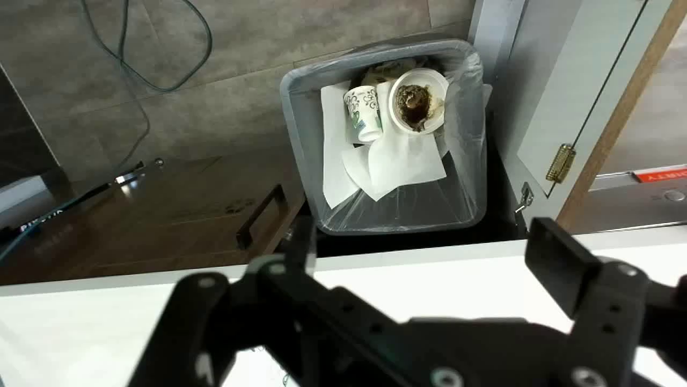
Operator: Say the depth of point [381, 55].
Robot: Around 0.821 metres.
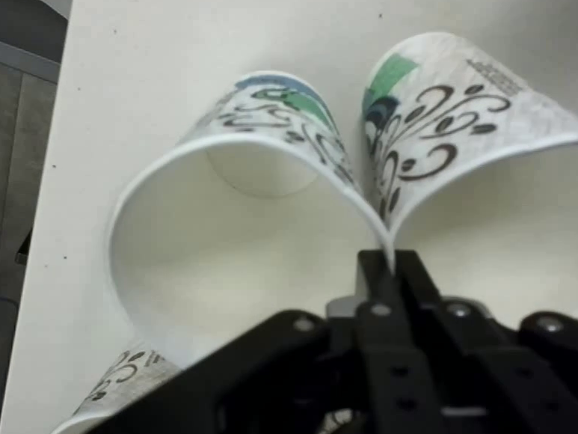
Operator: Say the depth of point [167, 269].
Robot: Around 0.194 metres.
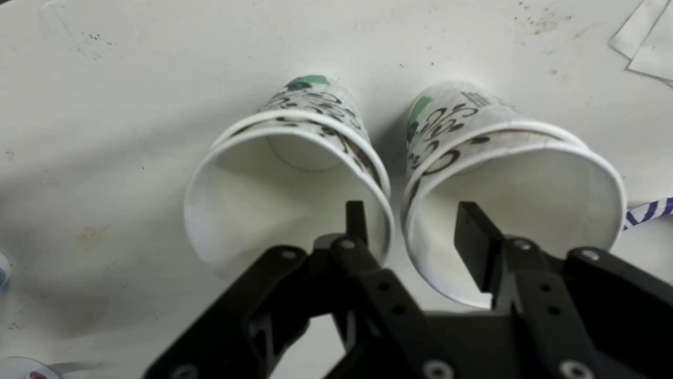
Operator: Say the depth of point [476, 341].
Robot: Around 0.086 metres.
